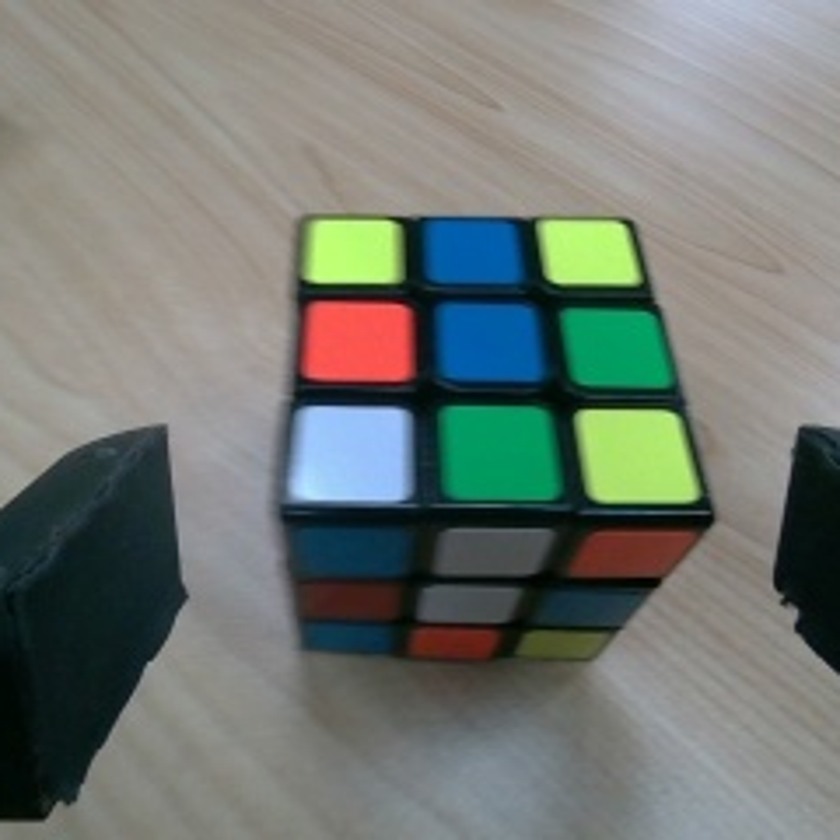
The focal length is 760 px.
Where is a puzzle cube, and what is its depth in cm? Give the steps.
Pixel: (481, 411)
Edge pixels: (288, 439), (691, 439)
Size in the image = 691 - 288 = 403 px
Actual size ≈ 5.1 cm
Distance from the camera = focal length × actual size / size in the image = 760 × 5.1 / 403 = 9.6 cm
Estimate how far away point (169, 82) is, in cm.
23.7
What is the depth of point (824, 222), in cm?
21.5
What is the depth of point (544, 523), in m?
0.095
